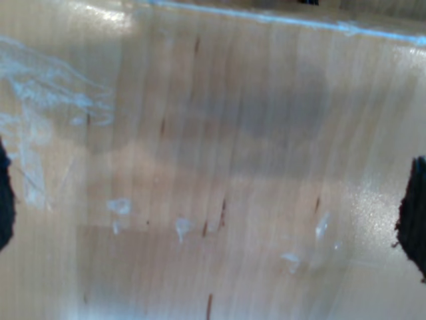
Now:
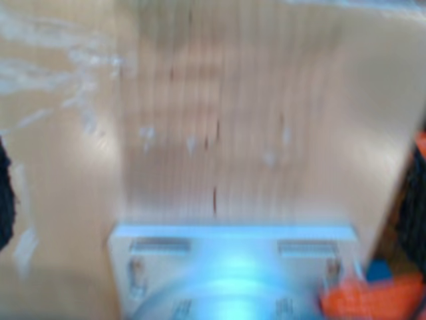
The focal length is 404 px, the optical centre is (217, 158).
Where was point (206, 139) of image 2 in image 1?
[206, 222]
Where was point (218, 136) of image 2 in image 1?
[223, 220]
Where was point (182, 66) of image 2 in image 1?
[179, 118]
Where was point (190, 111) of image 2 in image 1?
[186, 182]
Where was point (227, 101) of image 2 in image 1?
[241, 172]
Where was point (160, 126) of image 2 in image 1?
[140, 200]
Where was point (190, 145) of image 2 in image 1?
[180, 230]
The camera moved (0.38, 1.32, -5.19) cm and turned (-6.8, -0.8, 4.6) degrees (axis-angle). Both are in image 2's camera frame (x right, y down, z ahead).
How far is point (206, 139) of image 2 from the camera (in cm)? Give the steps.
Same point in image 1: (206, 222)
Lens distortion: small
Corrected for the turn = (206, 222) rotated by (6.8, 0.8, -4.6) degrees = (215, 174)
Parallax in y = 174 - 139 = 35 px
Pixels from centre = 174 - 158 = 16 px
Depth = (focal length * move down - pixels from centre * move ahead) / parallax = (404 * 1.32 - 16 * (-5.19)) / 35 = (533.28 - (-83.04)) / 35 = 616.32 / 35 = 17.6 cm
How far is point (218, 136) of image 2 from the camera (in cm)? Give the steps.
Same point in image 1: (223, 220)
Lens distortion: small
Corrected for the turn = (223, 220) rotated by (6.8, 0.8, -4.6) degrees = (232, 171)
Parallax in y = 171 - 136 = 35 px
Pixels from centre = 171 - 158 = 13 px
Depth = (focal length * move down - pixels from centre * move ahead) / parallax = (404 * 1.32 - 13 * (-5.19)) / 35 = (533.28 - (-67.47)) / 35 = 600.75 / 35 = 17.2 cm
